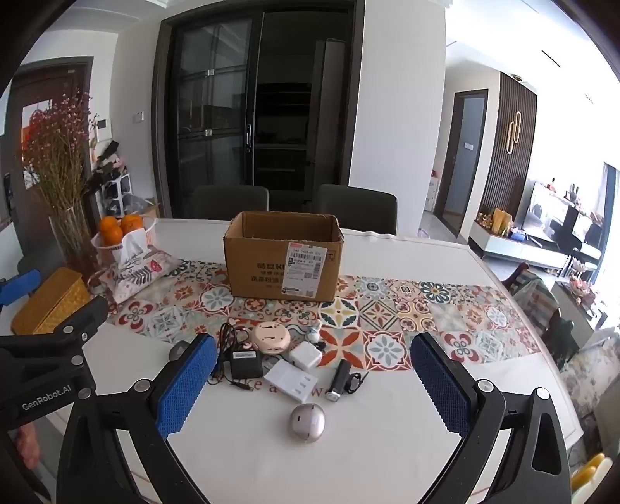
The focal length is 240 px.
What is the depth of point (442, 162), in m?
3.137
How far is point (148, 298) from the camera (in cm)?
48.7
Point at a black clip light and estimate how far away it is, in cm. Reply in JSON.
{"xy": [340, 378], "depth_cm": 34.7}
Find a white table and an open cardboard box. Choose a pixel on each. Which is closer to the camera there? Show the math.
White table: at (252, 458), depth ≈ 24.6 cm
Open cardboard box: at (283, 256), depth ≈ 46.2 cm
Compare the depths: 24.6 < 46.2
Closer: white table
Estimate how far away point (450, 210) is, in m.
3.530
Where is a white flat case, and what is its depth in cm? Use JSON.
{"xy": [291, 380], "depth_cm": 34.9}
